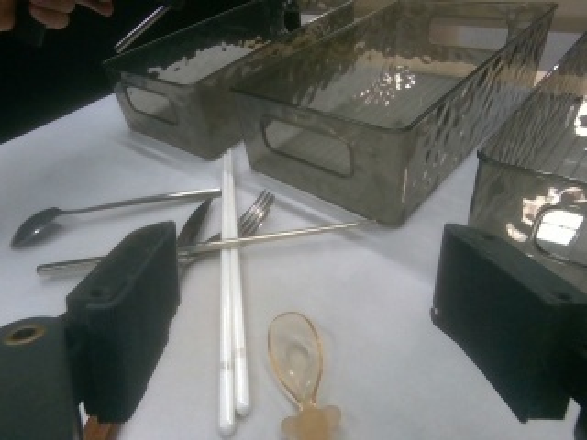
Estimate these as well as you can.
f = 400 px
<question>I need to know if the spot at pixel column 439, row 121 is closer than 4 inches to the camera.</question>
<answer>no</answer>
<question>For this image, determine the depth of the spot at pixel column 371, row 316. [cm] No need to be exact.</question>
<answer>23 centimetres</answer>
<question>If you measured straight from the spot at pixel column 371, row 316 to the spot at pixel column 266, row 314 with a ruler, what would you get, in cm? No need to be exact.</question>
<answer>6 centimetres</answer>
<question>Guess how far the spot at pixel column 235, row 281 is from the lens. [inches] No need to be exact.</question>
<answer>10 inches</answer>
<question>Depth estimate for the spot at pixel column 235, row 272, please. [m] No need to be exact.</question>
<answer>0.26 metres</answer>
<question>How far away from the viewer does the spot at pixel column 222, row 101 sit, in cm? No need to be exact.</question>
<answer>36 centimetres</answer>
